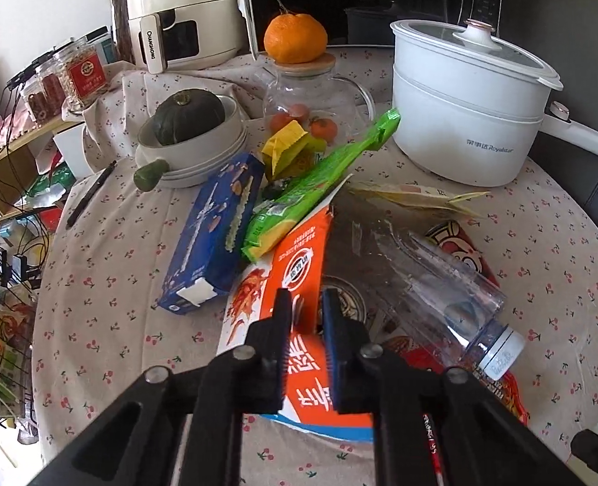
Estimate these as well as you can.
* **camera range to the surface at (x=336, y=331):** 4 in
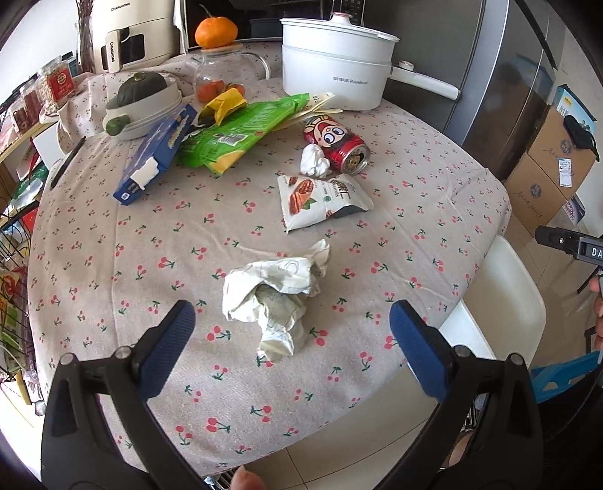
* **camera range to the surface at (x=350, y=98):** 14 in
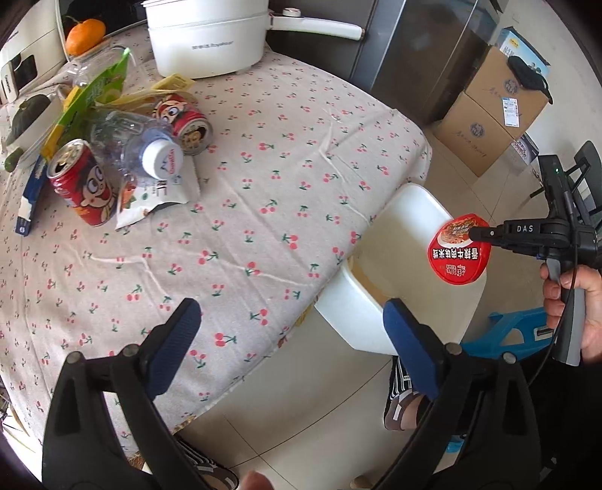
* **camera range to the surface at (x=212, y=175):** 9 in
